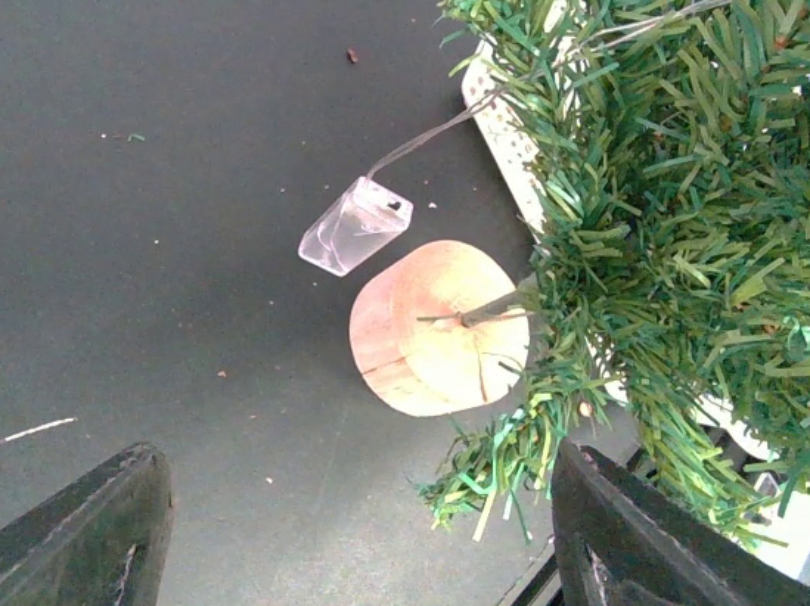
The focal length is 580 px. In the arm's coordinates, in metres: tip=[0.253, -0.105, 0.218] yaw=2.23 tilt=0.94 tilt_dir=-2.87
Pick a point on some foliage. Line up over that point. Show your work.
Foliage: pixel (679, 130)
Where the gripper would land: (163, 501)
Gap right in the image ≈ 0.108 m
Gap up in the image ≈ 0.105 m
Image right, in the arm's axes = (cos(yaw), sin(yaw)) = (cos(2.23), sin(2.23)) = (-0.612, 0.790)
Image up, in the arm's axes = (-sin(yaw), cos(yaw)) = (-0.790, -0.612)
Move = gap right × image right + gap up × image up = 0.108 × (-0.612, 0.790) + 0.105 × (-0.790, -0.612) = (-0.149, 0.021) m
Goal = tip + move = (0.253, -0.105) + (-0.149, 0.021) = (0.104, -0.084) m
Length of the move = √((-0.149)² + 0.021²) = 0.150 m
Lined up before moving (within 0.02 m)? 0.150 ≥ 0.02, so no
